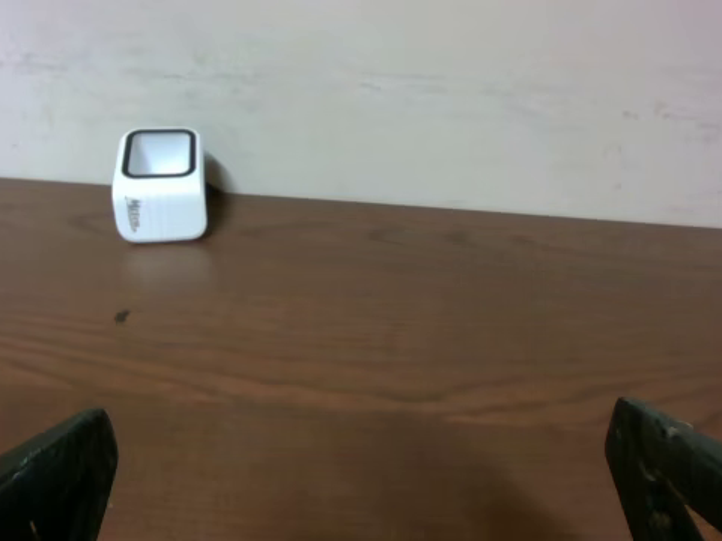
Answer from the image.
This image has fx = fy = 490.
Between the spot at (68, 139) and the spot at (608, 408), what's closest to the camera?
The spot at (608, 408) is the nearer one.

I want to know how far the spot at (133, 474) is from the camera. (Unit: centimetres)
That's 26.9 cm.

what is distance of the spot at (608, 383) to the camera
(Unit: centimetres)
Depth: 35.3 cm.

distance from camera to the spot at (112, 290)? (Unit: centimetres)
Estimated at 42.0 cm.

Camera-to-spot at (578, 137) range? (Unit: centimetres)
55.8 cm.

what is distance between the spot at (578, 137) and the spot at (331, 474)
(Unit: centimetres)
Somewhere around 47.0 cm.

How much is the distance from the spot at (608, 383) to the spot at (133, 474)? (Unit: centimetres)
It comes to 31.8 cm.

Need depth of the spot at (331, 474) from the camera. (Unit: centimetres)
The depth is 27.6 cm.

